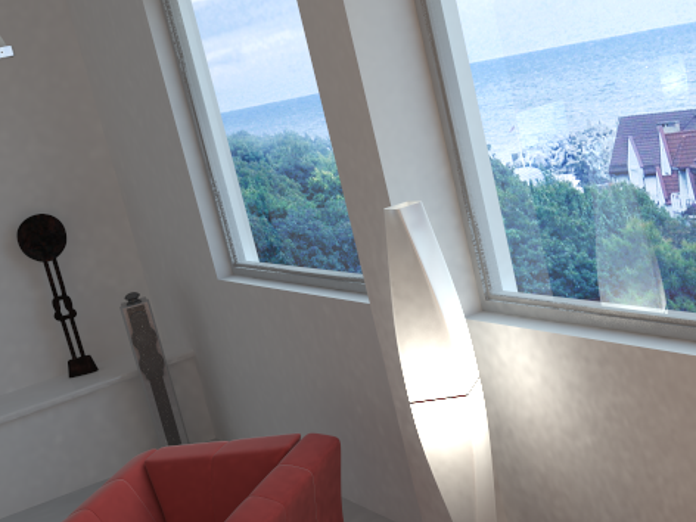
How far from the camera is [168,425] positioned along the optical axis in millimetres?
8430

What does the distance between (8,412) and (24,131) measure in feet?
6.31

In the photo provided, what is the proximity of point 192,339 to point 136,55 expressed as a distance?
6.30ft

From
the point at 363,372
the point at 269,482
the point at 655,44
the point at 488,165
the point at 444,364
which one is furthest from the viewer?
the point at 363,372

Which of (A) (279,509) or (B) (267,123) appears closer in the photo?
(A) (279,509)

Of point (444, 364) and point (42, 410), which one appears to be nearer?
point (444, 364)

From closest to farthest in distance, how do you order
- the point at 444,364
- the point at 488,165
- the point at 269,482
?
the point at 444,364 < the point at 488,165 < the point at 269,482

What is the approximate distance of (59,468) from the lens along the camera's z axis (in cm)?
844

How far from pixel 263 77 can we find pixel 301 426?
6.52ft

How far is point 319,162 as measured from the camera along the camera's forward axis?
21.4ft

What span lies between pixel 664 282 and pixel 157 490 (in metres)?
2.76

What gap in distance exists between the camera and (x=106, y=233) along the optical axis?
30.0ft

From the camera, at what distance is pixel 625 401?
180 inches

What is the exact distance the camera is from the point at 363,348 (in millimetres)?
6368

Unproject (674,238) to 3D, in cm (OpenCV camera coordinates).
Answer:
(106, -7, 432)

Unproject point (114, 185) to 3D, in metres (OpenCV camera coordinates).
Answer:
(-1.63, -0.53, 9.15)

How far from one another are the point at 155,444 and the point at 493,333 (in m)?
4.08

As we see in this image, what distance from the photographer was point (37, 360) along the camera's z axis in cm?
895

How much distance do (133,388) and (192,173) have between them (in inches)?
66.0

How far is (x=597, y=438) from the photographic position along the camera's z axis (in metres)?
4.80

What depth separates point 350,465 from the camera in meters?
6.95

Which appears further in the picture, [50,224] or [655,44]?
[50,224]

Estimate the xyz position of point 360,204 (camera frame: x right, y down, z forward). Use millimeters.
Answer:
(50, -233, 5495)
